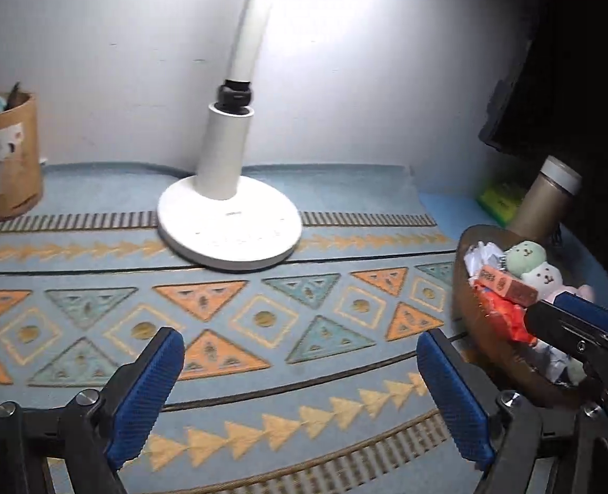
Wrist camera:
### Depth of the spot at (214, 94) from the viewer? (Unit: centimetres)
34.4 centimeters

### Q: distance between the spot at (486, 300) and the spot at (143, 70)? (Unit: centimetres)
42.1 centimeters

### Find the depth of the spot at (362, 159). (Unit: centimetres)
48.8 centimeters

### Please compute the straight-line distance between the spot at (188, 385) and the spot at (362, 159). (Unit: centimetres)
40.9 centimeters

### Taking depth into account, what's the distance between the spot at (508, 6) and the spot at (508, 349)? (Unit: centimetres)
56.5 centimeters

